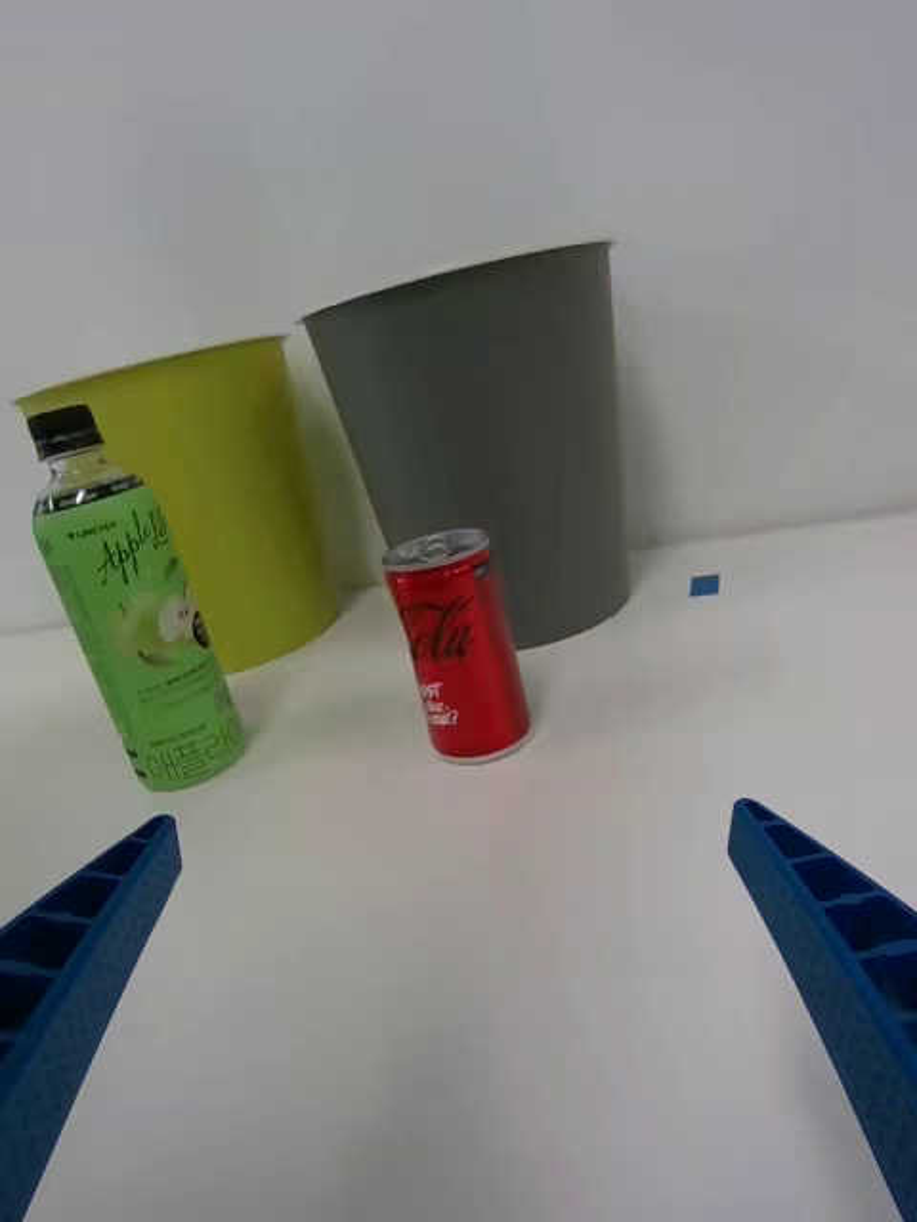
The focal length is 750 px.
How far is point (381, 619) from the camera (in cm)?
60.7
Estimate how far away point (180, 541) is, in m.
0.531
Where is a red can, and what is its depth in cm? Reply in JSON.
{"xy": [467, 669], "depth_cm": 34.8}
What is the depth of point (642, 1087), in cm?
19.8
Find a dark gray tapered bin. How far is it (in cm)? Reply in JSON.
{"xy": [507, 401], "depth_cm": 42.4}
